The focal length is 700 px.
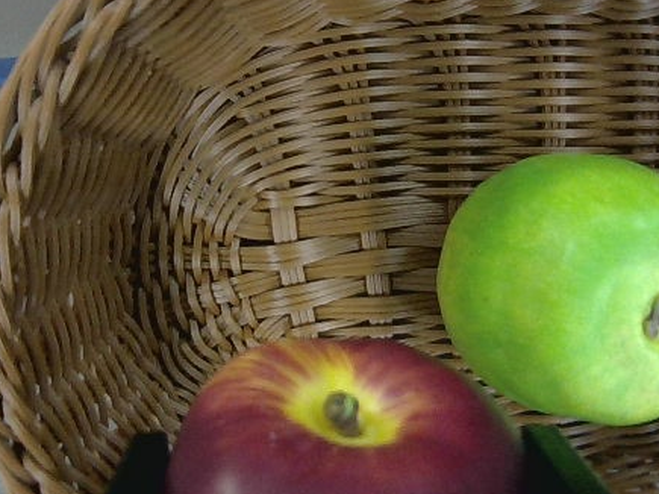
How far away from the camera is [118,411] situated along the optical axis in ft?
0.75

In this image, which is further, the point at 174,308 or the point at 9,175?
the point at 174,308

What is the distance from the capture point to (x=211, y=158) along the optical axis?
0.768ft

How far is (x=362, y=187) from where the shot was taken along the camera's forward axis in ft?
0.80

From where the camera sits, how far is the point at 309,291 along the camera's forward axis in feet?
0.82

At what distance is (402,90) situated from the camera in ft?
0.78

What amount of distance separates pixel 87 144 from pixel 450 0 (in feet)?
0.41

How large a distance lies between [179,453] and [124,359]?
0.349ft

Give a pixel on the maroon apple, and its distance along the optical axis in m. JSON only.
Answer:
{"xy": [340, 473], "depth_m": 0.125}

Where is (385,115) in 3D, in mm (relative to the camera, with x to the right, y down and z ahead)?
(19, -45, 240)

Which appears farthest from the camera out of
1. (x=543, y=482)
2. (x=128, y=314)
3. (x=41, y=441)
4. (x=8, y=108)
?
(x=128, y=314)

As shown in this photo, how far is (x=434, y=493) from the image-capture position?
12.5 centimetres

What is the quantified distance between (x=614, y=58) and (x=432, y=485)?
183 mm

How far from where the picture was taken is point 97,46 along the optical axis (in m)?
0.17

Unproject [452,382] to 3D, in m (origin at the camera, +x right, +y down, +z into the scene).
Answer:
(0.025, 0.028, 0.148)

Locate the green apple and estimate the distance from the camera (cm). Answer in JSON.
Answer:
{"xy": [590, 287], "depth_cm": 18.6}

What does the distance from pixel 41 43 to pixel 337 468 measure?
12.2 centimetres

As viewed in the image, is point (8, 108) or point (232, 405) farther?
point (8, 108)

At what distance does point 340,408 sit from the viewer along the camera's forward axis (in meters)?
0.14
